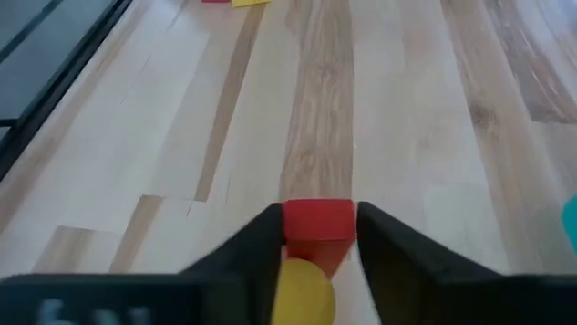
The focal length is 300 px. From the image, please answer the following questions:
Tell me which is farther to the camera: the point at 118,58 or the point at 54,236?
the point at 118,58

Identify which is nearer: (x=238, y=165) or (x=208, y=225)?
(x=208, y=225)

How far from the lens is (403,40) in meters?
0.27

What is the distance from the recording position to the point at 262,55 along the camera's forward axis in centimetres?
26.2

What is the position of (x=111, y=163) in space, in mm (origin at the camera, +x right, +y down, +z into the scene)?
(-122, 1, 203)

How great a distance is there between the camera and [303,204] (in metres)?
0.10

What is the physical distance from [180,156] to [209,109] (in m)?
0.05

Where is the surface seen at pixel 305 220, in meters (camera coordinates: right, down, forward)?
(0.006, 0.018, 0.094)

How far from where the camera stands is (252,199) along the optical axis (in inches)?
7.31

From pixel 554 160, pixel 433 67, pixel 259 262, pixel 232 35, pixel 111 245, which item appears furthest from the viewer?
pixel 232 35

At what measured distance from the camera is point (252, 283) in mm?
61

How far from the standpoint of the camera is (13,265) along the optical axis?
16.8 cm

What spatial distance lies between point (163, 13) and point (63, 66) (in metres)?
0.11

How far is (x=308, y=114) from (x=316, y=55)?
0.07m

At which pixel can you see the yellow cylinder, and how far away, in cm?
[302,291], 9.8 cm

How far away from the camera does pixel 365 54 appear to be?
0.849ft

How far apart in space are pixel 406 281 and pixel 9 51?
37.7 centimetres

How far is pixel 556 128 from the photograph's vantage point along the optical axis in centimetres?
20.8
